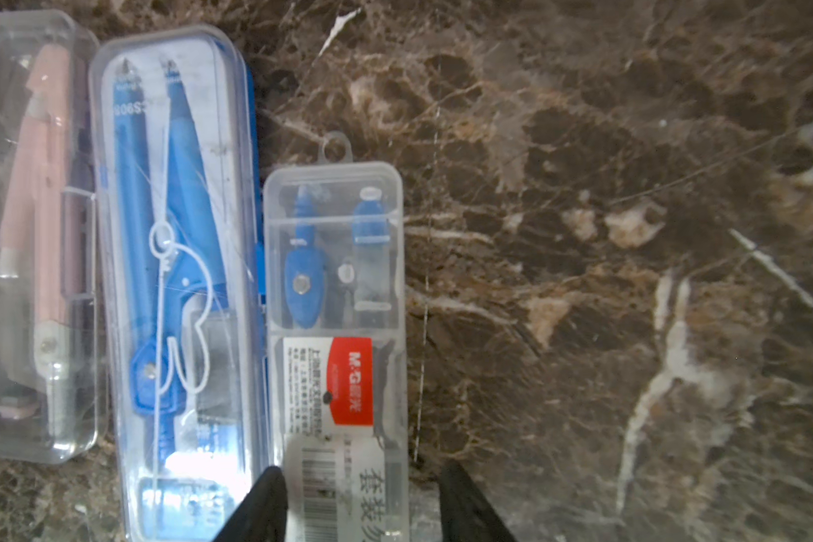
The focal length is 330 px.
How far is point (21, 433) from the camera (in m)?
0.12
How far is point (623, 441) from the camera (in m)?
0.10
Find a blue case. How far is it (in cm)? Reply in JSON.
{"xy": [177, 286], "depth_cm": 10.3}
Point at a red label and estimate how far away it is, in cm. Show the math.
Pixel: (352, 382)
Endpoints: (326, 382), (372, 381)
Size in pixels = √((372 - 326)² + (382 - 381)²) = 46 px
True size ≈ 1.3 cm
Distance = focal length × true size / size in pixels = 330 × 1.3 / 46 = 9.3 cm
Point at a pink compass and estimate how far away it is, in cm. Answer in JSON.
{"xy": [25, 234], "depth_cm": 11.5}
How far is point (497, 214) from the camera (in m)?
0.10
